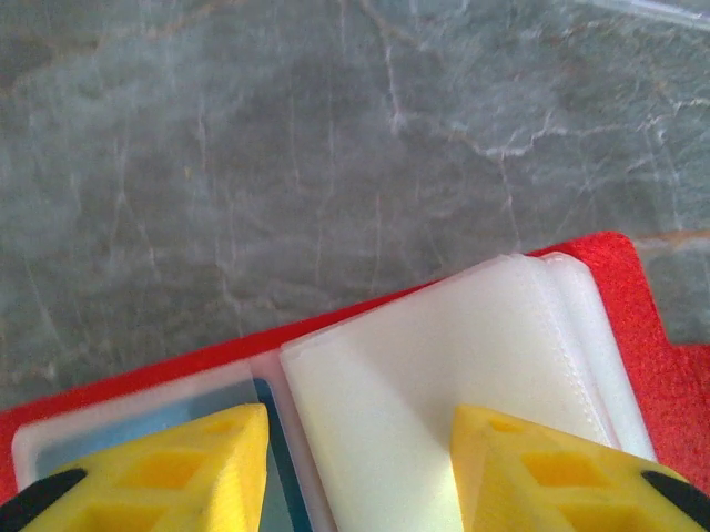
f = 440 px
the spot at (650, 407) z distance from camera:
10 centimeters
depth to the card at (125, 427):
10 centimeters
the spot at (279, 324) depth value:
11 centimeters
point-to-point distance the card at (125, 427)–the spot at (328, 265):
6 centimeters
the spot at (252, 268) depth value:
11 centimeters
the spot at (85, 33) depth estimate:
12 centimeters
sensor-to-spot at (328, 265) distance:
11 centimeters
